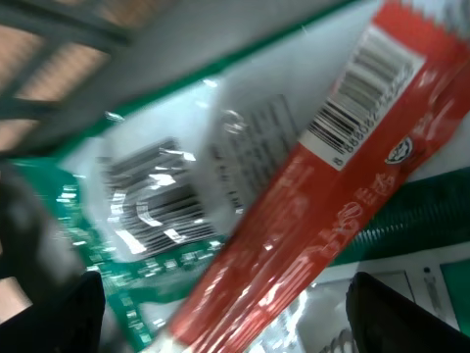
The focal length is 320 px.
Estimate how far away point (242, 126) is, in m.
0.095
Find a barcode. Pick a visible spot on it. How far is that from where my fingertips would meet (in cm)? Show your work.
Where the fingertips would meet: pixel (219, 289), depth ≈ 9.5 cm
Barcode: pixel (382, 68), depth ≈ 7.9 cm
Ahead = object depth - fingertip depth = 7.9 - 9.5 = -1.6 cm
Right of the fingertips ≈ 4.1 cm
Down from the fingertips ≈ -6.1 cm
Distance = √(ahead² + right² + down²) = √((-1.6)² + 4.1² + (-6.1)²) = 7.5 cm
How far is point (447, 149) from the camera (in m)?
0.081
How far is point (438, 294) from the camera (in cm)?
9.3
